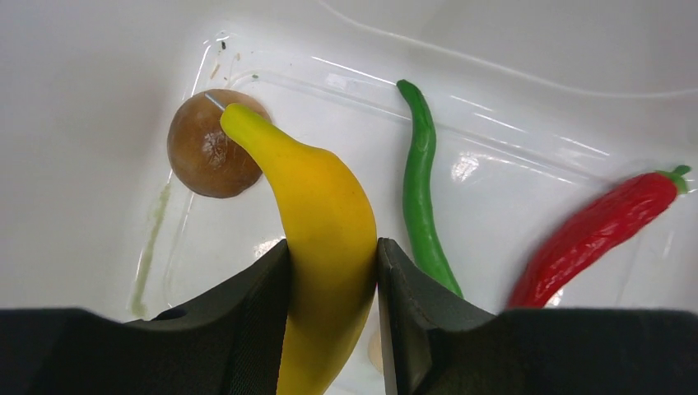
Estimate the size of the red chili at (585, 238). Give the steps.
Physical size ~ 13.8 cm
Opposite edges: (509, 298), (679, 166)
Size in pixels = sqrt((679 - 509)**2 + (298 - 166)**2) = 215 px
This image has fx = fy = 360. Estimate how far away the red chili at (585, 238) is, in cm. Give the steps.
Depth = focal length * physical size / size in pixels = 360 * 13.8 / 215 = 23.1 cm
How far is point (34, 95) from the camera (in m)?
0.21
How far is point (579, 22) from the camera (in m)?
0.24
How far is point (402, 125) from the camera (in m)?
0.25
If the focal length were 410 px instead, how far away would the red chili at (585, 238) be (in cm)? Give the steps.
Depth = focal length * physical size / size in pixels = 410 * 13.8 / 215 = 26.3 cm
